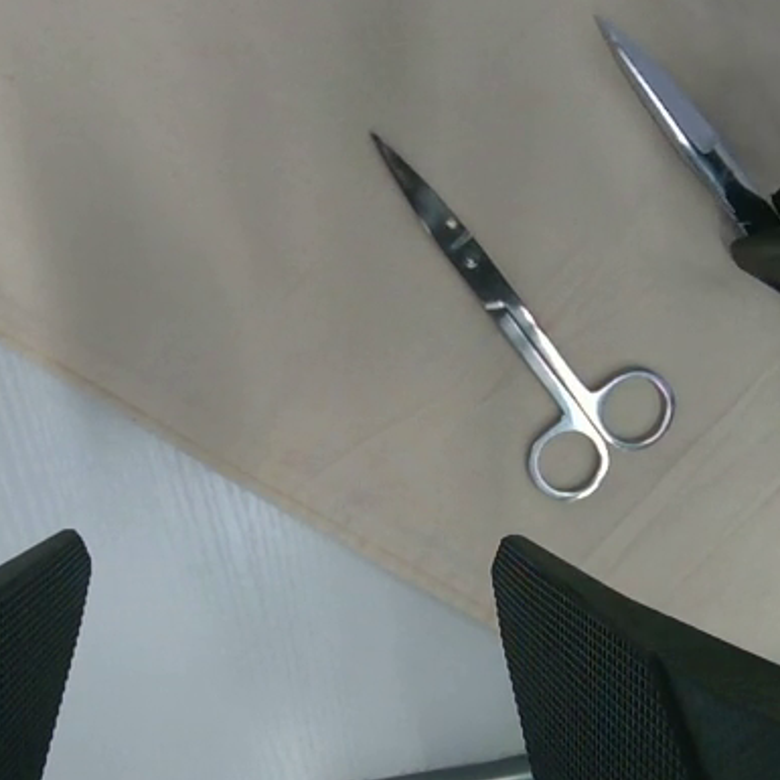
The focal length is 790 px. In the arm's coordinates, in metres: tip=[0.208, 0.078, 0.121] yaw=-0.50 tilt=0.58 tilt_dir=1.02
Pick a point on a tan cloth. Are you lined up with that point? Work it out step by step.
Tan cloth: pixel (116, 159)
Spot straight below the gripper: (282, 420)
Error right in the image ≈ -0.049 m
Error up in the image ≈ 0.081 m
Image right, in the arm's axes = (cos(yaw), sin(yaw)) = (cos(-0.50), sin(-0.50)) = (0.878, -0.479)
Image up, in the arm's axes = (-sin(yaw), cos(yaw)) = (0.479, 0.878)
Move = error right * image right + error up * image up = -0.049 * (0.878, -0.479) + 0.081 * (0.479, 0.878) = (-0.004, 0.095) m
Goal = tip + move = (0.208, 0.078) + (-0.004, 0.095) = (0.204, 0.173) m
Distance to move = sqrt((-0.004)^2 + 0.095^2) = 0.095 m
Lined up (within 0.02 m)? 0.095 >= 0.02, so no
